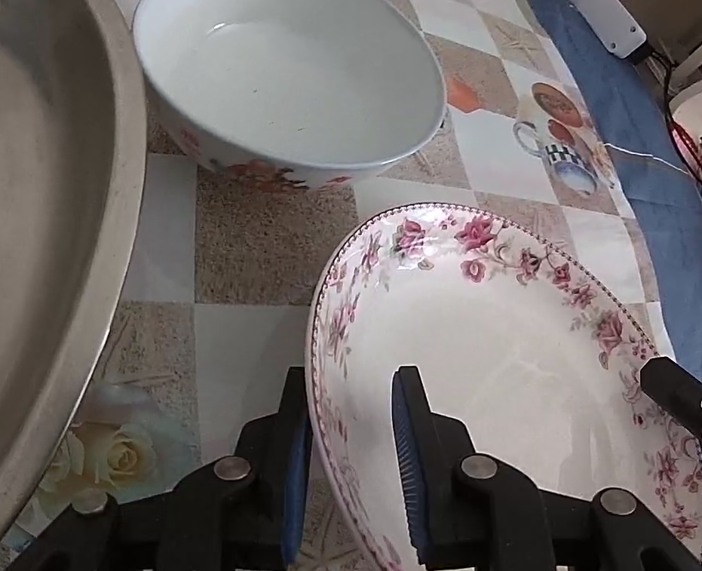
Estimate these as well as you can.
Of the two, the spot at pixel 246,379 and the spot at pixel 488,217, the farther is the spot at pixel 488,217.
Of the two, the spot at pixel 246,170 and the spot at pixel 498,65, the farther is the spot at pixel 498,65.
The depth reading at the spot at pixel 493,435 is 6.6 inches.
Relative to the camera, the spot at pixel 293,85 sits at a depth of 7.3 inches.
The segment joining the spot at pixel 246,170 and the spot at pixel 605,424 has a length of 7.1 inches.
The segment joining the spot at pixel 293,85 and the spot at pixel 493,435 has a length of 6.6 inches.
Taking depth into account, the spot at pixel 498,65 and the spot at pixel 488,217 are 6.9 inches apart.
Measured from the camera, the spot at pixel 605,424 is 7.1 inches away.
